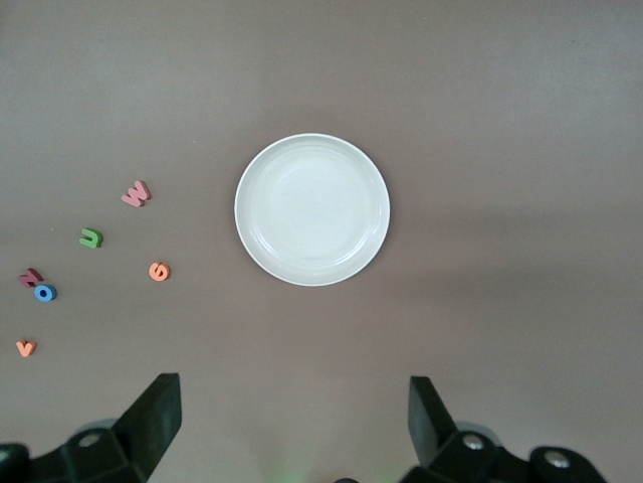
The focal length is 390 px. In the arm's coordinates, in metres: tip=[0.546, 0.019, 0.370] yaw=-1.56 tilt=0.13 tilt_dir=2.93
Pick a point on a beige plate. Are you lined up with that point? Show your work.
Beige plate: pixel (312, 208)
Spot straight below the gripper: (321, 221)
Offset right in the picture ≈ -0.010 m
Offset up in the picture ≈ 0.017 m
Picture right, in the arm's axes = (cos(yaw), sin(yaw)) = (cos(-1.56), sin(-1.56)) = (0.011, -1.000)
Picture up, in the arm's axes = (-sin(yaw), cos(yaw)) = (1.000, 0.011)
Move = offset right × picture right + offset up × picture up = -0.010 × (0.011, -1.000) + 0.017 × (1.000, 0.011) = (0.017, 0.010) m
Target = tip + move = (0.546, 0.019) + (0.017, 0.010) = (0.563, 0.029) m
Length of the move = √(0.017² + 0.010²) = 0.01972 m
Lined up (within 0.02 m)? 0.01972 < 0.02, so yes
